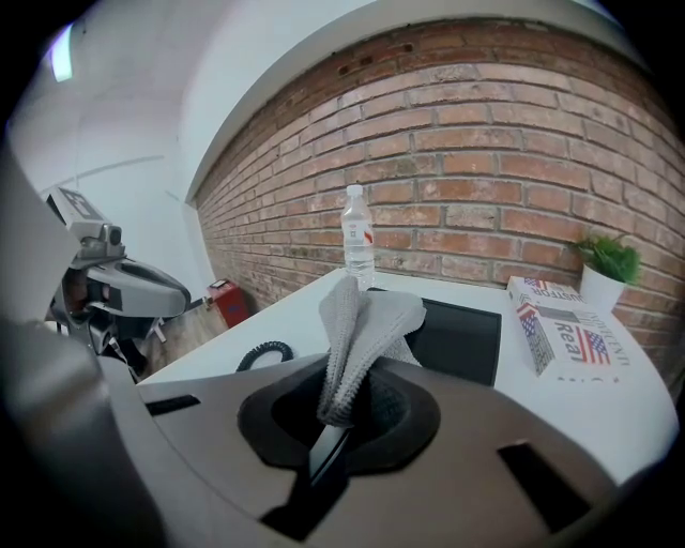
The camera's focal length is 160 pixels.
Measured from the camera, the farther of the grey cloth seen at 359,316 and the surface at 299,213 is the surface at 299,213.
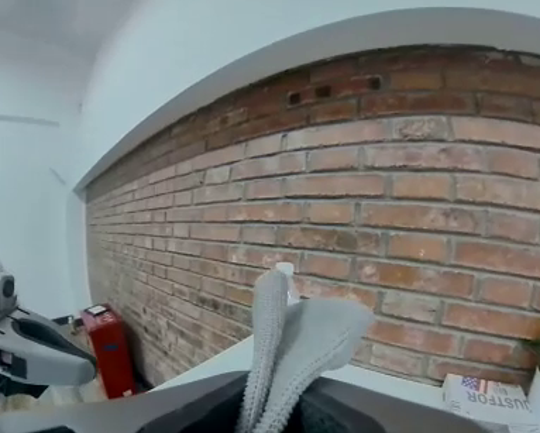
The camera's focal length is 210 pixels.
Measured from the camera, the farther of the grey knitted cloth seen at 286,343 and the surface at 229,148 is the surface at 229,148.
